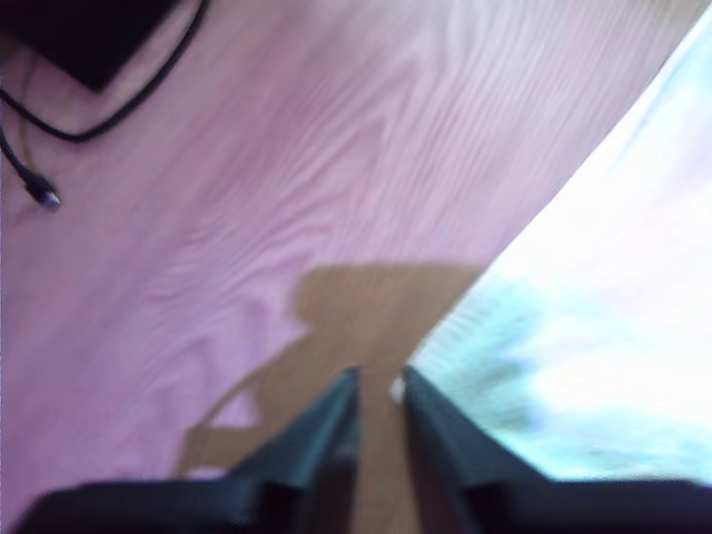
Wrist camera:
1. closer to camera: pixel (x=443, y=392) or pixel (x=253, y=114)?
1. pixel (x=253, y=114)
2. pixel (x=443, y=392)
2. pixel (x=443, y=392)
2. If you measured straight from pixel (x=148, y=39) to pixel (x=443, y=392) with a ruler, what would you get?
1. 403 mm
2. 267 mm
2. 267 mm
3. What's the depth of pixel (x=379, y=179) in this frame?
1. 231 mm
2. 402 mm
1. 231 mm
4. What's the depth to pixel (x=204, y=56)?
1. 286 mm
2. 511 mm
1. 286 mm
5. In this picture, how far from the camera is pixel (x=183, y=19)?
1. 148 mm
2. 36 mm
3. 73 mm
4. 299 mm
4. 299 mm
6. Quick one: depth of pixel (x=148, y=39)?
1. 302 mm
2. 553 mm
3. 1010 mm
1. 302 mm
7. I'd like the distance from the camera to pixel (x=98, y=33).
1. 79 mm
2. 603 mm
3. 156 mm
4. 307 mm
4. 307 mm
